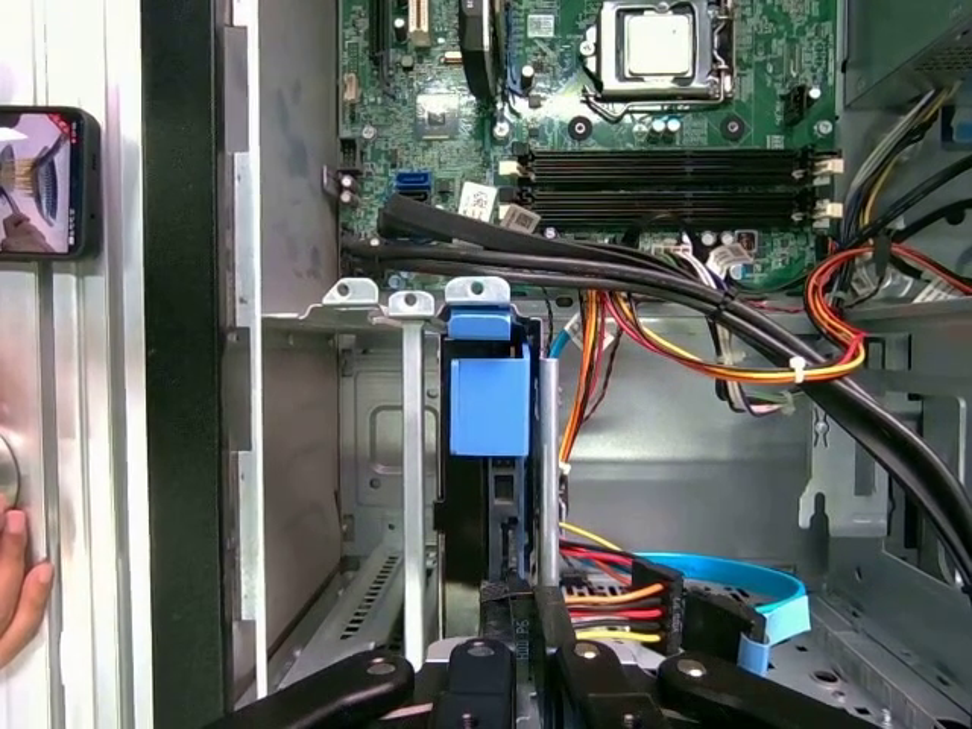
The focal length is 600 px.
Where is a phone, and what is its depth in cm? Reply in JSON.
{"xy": [49, 143], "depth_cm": 31.2}
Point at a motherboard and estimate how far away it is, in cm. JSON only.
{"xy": [596, 114], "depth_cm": 29.7}
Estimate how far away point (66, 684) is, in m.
0.336
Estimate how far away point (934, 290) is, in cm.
25.3
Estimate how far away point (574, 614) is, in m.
0.165
